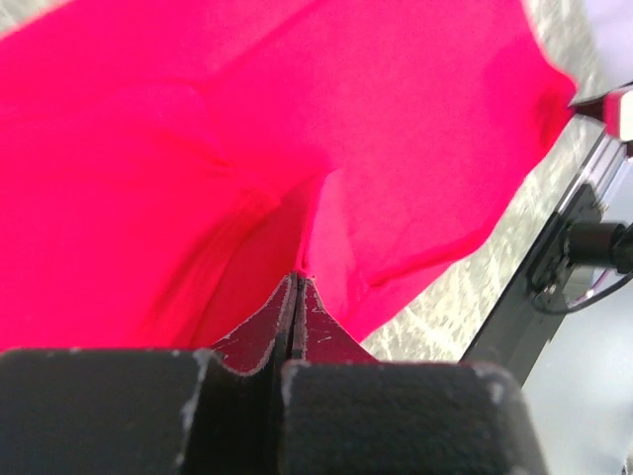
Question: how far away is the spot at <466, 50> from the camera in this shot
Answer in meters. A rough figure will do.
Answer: 0.41m

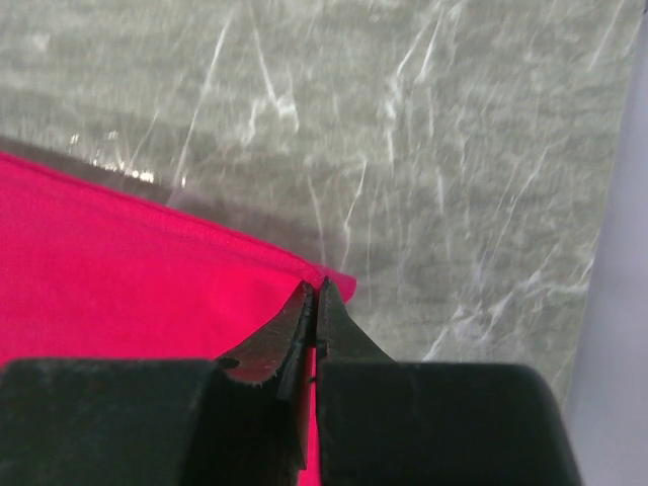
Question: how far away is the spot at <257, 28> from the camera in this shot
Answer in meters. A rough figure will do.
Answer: 0.20m

